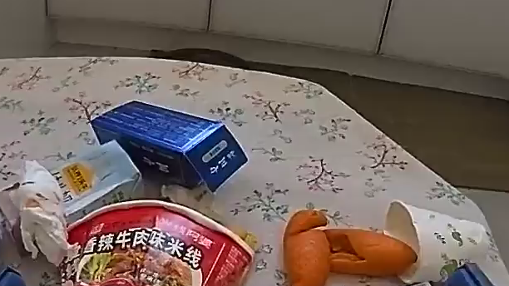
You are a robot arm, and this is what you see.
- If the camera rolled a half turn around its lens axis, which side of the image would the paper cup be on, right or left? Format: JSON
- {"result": "left"}
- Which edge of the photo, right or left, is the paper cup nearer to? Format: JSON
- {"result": "right"}
